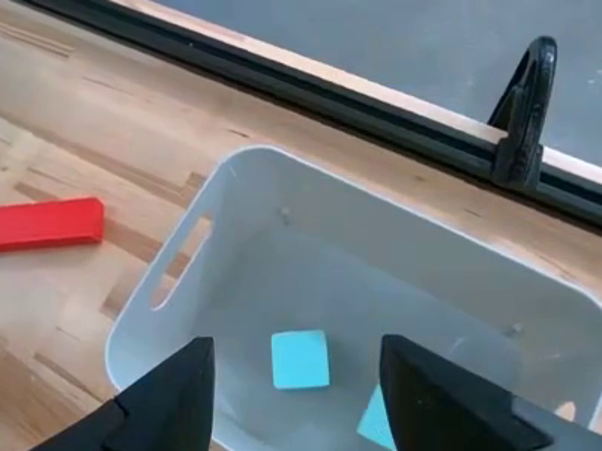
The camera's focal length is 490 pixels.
**Which direction, left or right, do you sweep the short red bar to get it farther from the gripper, as the camera sees it?**
Left.

**Suppose a haze effect is added that grows stronger toward the bottom of the picture; which of the short red bar or the small light teal cube at (299, 346) looks hazier?**
The small light teal cube.

**If someone meant to list the short red bar and the light teal block at (373, 427) from right to left but mistakenly went left to right, which would they name first, the light teal block at (373, 427) or the short red bar?**
The short red bar.

